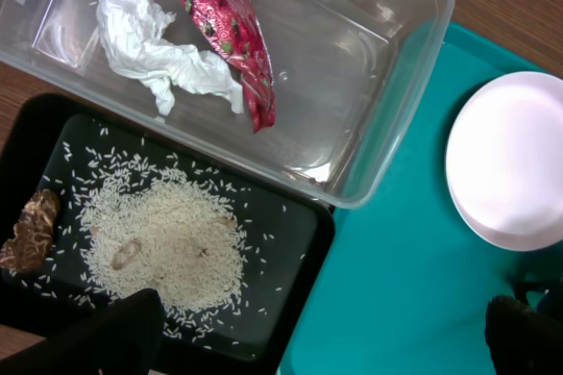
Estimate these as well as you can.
How far apart sideways are the gripper tips and the black tray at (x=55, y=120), and in what direction? Measure in centimetres.
=> Best guess: 23.6 centimeters to the left.
How far to the side of the end effector does the white tissue lie? Measure in centimetres.
=> Roughly 14.3 centimeters to the left.
Looking down from my wrist, is the red wrapper off to my left?
=> yes
Does the TCP fall short of the black tray after 40 centimeters along its heading?
=> no
